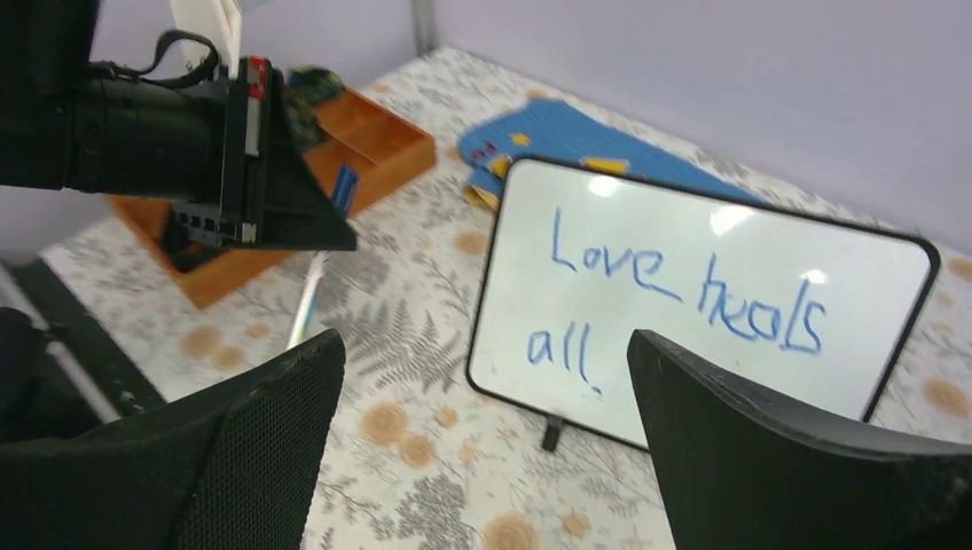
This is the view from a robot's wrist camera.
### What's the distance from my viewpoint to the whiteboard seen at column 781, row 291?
Roughly 34.2 cm.

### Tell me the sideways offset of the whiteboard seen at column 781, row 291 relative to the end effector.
20.3 cm right to line up with the whiteboard seen at column 781, row 291.

